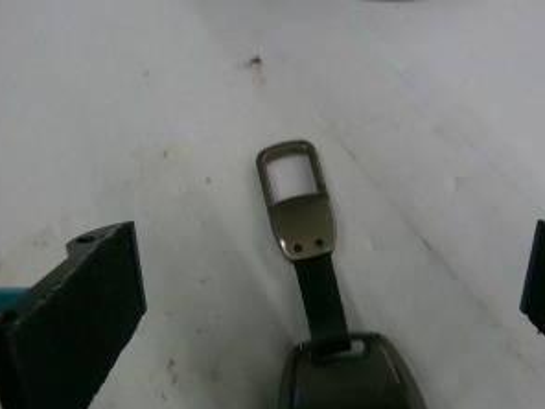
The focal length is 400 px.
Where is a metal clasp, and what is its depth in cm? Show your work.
Pixel: (301, 214)
Edges: (268, 207), (327, 193)
Span in the image = sqrt((327 - 268)**2 + (207 - 193)**2) = 61 px
Physical span ~ 1.9 cm
Distance from the camera = focal length * physical span / span in the image = 400 * 1.9 / 61 = 12.5 cm
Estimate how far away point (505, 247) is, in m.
0.125
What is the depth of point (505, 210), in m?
0.129
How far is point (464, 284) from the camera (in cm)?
12.3
